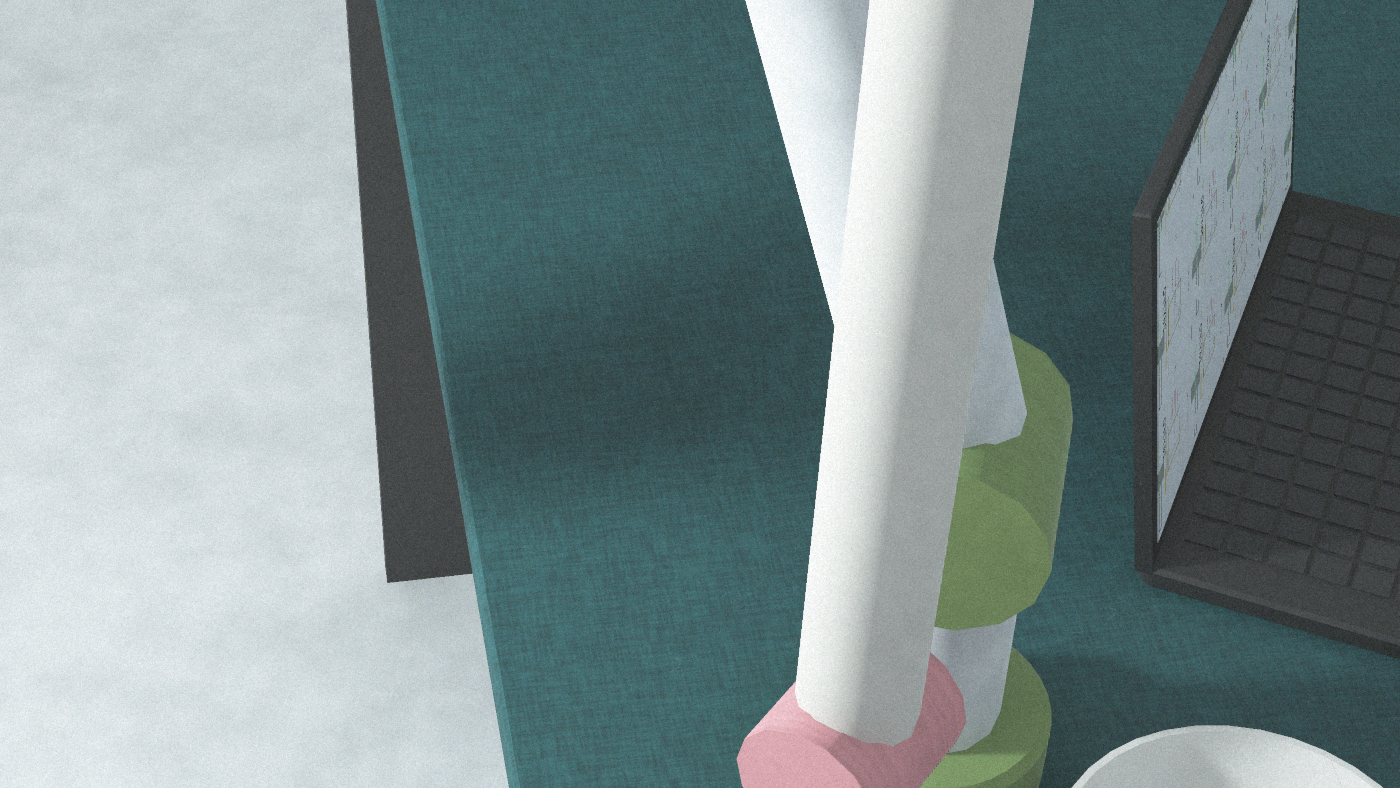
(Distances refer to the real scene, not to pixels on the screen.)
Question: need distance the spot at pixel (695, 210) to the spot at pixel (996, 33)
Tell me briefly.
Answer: Around 0.70 m.

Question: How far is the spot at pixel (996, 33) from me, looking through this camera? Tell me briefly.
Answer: 0.61 m, roughly.

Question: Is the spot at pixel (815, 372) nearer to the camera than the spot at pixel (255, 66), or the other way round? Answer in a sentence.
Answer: The spot at pixel (815, 372) is closer.

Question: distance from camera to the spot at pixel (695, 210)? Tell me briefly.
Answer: 1.31 m or so.

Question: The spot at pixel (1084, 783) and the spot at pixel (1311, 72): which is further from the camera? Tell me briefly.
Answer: The spot at pixel (1311, 72).

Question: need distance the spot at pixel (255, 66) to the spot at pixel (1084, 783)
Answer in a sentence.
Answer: The distance is about 1.83 m.

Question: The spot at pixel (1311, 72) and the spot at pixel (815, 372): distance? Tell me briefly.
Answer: approx 0.40 m

